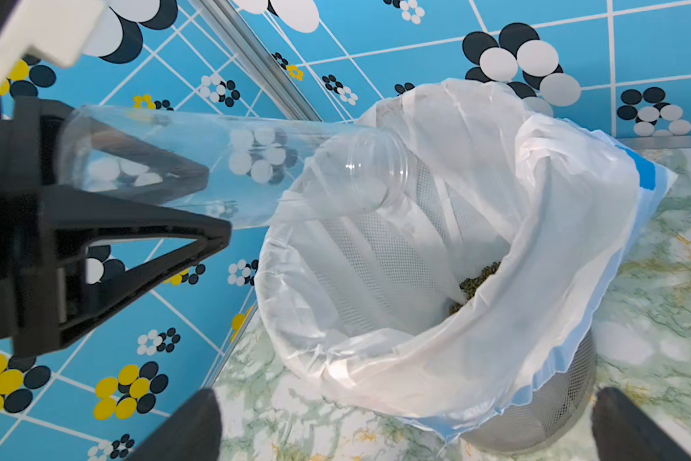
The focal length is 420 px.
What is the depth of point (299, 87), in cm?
81.8
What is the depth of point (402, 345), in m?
0.222
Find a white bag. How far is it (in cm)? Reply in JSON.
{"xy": [374, 266], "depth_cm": 43.9}
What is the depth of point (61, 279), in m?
0.163
